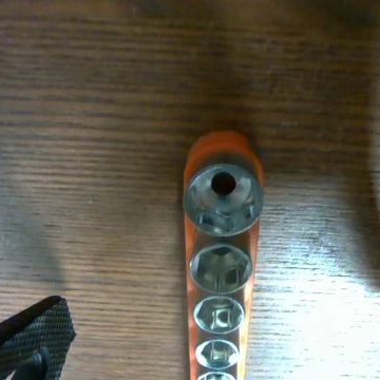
Question: What move do the gripper fingers need, in their own frame, to reach the orange socket rail at (191,302)?
Answer: 0.010 metres left, 0.009 metres up and 0.005 metres back

